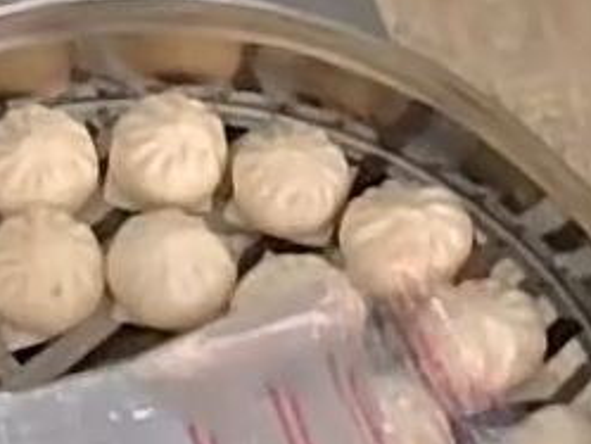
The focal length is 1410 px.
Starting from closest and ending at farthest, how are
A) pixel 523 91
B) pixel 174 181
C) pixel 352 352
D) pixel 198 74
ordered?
1. pixel 352 352
2. pixel 174 181
3. pixel 198 74
4. pixel 523 91

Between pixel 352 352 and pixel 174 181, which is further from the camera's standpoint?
pixel 174 181

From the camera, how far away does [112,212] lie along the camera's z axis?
2.715 feet

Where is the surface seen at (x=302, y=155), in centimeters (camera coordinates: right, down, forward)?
(0.4, -3.8, 80.8)

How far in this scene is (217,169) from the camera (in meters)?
0.819

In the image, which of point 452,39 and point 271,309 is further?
point 452,39

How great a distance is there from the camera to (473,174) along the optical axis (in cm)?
85.8

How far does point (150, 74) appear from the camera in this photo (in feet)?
2.994

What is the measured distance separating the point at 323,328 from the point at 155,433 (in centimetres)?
10.6

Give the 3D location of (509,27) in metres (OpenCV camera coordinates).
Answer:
(0.339, -0.310, 2.275)

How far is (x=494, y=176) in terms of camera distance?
0.853 metres

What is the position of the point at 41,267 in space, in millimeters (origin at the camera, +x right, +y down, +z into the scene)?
(-138, 25, 760)

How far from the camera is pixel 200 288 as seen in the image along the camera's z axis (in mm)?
771

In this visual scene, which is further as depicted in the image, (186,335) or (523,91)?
(523,91)

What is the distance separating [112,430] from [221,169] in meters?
0.171

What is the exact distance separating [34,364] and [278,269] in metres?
0.147

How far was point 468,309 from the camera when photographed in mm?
767

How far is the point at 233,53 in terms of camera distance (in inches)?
35.67

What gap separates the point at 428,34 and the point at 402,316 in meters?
1.606

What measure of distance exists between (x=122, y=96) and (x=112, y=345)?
17.5 centimetres

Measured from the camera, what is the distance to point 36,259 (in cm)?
76.0

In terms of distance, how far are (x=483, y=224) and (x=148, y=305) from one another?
21.0 cm

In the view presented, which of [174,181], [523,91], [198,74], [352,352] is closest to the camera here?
[352,352]
